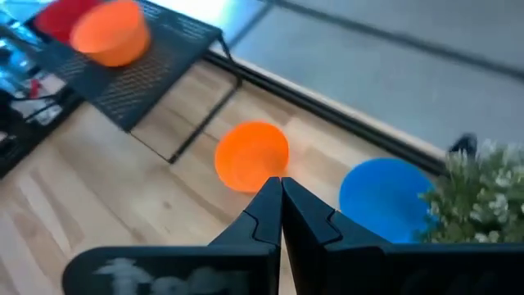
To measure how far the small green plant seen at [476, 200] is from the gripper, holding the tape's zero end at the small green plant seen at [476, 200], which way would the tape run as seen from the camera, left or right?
left
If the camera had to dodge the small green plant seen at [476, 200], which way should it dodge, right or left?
left
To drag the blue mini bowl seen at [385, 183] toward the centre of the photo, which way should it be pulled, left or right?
left
